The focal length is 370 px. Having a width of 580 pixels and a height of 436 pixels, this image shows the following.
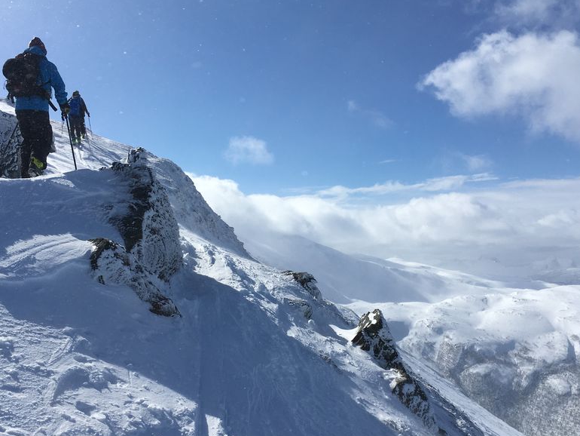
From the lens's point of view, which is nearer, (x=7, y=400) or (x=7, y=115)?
(x=7, y=400)

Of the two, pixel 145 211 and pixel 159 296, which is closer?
pixel 159 296

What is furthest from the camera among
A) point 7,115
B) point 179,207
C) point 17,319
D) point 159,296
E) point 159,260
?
point 179,207

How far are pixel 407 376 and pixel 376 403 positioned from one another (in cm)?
227

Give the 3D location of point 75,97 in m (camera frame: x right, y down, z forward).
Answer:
(-16.21, -9.05, 27.13)

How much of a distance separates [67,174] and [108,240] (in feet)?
14.6

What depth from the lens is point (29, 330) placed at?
6.08 meters

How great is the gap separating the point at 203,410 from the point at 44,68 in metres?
11.9

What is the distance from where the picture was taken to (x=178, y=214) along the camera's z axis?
83.4 feet

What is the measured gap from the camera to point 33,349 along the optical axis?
5.75 m

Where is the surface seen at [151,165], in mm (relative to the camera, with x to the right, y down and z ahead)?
(-12862, -4823, 33511)

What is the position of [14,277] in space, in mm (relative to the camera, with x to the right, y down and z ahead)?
(-5484, 1197, 7002)

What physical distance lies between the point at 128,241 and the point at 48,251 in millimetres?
2757

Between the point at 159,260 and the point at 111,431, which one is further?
the point at 159,260

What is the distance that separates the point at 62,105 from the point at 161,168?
22.6m

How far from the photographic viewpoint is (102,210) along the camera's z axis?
431 inches

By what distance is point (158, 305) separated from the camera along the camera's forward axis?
8985 mm

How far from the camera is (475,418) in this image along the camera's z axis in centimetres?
2603

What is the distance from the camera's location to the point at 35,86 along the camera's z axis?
1188 centimetres

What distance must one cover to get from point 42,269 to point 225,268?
27.5 ft

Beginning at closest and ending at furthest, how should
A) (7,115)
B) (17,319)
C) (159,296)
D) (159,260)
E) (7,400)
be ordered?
(7,400) < (17,319) < (159,296) < (159,260) < (7,115)

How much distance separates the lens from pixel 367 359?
12622 mm

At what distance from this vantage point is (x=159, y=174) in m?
33.1
